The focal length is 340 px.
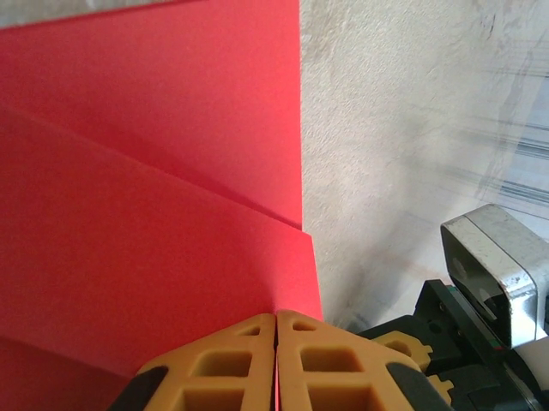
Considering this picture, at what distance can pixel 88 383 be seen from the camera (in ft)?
0.205

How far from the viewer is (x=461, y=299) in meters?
0.175

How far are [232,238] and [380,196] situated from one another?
93 millimetres

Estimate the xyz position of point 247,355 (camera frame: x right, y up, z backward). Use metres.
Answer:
(-0.005, -0.032, -0.070)

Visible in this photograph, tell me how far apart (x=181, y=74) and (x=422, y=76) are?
115 mm

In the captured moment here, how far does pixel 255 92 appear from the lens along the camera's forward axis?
0.073 metres

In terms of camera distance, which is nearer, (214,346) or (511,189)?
(214,346)

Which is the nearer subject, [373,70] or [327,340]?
[327,340]

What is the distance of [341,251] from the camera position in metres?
0.137

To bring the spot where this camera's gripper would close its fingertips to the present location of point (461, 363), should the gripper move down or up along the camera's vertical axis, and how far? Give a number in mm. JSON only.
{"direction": "down", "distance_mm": 41}

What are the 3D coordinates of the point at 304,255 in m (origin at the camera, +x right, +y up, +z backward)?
(0.010, -0.016, -0.101)

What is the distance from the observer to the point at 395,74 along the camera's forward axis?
11.9 centimetres

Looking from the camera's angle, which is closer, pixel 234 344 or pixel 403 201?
pixel 234 344

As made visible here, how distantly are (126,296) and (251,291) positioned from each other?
0.033 meters

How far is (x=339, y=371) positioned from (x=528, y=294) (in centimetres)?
8.2

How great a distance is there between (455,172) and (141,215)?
0.801 feet

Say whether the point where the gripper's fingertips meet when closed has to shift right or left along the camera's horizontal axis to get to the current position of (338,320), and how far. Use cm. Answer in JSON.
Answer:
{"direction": "right", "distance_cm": 3.2}

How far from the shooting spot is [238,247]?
0.080m

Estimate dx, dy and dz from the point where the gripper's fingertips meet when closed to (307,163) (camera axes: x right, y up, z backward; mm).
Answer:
(10, 46, -3)

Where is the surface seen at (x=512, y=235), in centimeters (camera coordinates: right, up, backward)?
(9.0, -1.2, -12.3)

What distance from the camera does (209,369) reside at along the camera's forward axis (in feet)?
0.236

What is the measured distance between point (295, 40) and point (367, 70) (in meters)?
0.038

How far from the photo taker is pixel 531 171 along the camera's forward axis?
0.523 metres

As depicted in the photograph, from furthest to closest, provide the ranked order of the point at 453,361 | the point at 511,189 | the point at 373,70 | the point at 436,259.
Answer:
the point at 511,189 > the point at 436,259 > the point at 453,361 > the point at 373,70

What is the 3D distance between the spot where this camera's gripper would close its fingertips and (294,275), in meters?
0.015

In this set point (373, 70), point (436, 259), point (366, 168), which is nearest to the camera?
point (373, 70)

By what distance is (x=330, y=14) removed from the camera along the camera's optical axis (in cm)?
8.2
